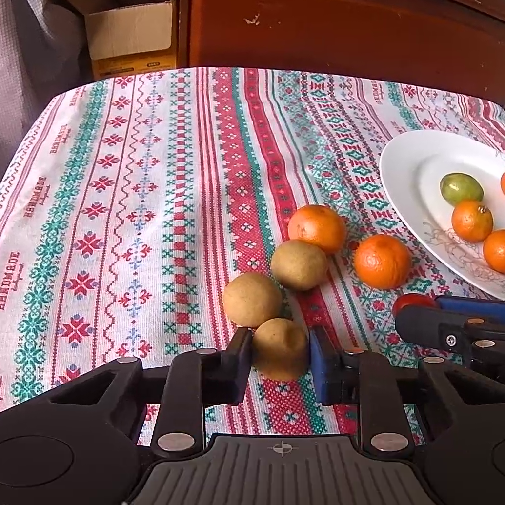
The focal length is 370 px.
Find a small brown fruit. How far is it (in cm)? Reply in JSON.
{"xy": [252, 297], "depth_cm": 16.5}
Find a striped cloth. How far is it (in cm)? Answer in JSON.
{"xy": [146, 190], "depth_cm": 23.2}
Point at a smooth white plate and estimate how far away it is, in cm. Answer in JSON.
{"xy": [414, 163], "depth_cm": 28.6}
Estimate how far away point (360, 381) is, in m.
0.09
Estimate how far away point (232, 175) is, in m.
0.24
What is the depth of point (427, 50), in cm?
35.9
